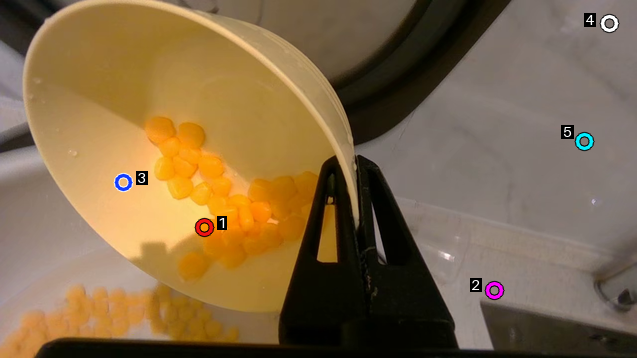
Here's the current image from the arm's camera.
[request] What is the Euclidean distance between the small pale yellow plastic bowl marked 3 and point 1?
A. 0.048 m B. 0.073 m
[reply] A
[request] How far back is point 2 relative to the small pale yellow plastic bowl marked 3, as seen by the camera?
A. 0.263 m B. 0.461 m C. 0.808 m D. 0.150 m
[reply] A
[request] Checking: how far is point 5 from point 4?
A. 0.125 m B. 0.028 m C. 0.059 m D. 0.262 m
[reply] A
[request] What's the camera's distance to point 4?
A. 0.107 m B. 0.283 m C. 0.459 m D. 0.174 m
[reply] B
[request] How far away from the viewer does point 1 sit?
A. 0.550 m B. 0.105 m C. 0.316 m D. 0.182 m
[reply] D
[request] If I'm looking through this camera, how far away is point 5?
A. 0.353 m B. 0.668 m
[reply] A
